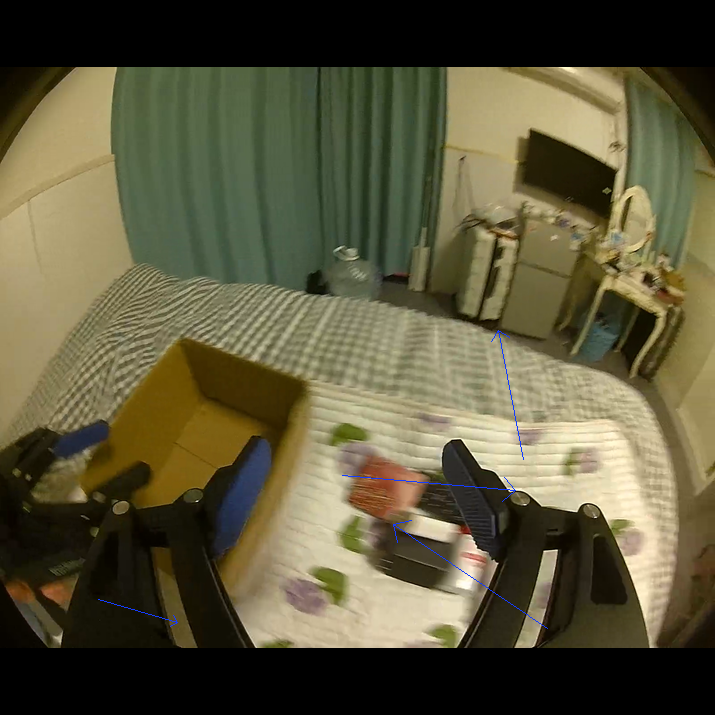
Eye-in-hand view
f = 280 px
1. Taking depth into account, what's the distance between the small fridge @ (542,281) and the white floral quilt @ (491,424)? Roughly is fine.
Roughly 1.56 m.
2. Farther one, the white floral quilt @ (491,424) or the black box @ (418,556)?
The white floral quilt.
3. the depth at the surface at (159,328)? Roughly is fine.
Roughly 0.45 m.
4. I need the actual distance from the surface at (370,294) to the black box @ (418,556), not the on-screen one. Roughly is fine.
Roughly 1.56 m.
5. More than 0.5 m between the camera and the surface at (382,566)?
No.
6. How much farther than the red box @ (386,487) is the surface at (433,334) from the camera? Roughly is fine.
Roughly 0.15 m.
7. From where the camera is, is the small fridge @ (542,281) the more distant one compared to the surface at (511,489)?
Yes.
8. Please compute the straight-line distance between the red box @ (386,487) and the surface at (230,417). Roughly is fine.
Roughly 0.22 m.
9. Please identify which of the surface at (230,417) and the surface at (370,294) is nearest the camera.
The surface at (230,417).
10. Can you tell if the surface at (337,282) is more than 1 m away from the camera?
Yes.
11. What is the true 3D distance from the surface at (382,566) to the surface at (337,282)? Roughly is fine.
Roughly 1.48 m.
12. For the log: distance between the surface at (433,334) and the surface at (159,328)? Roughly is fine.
Roughly 0.52 m.
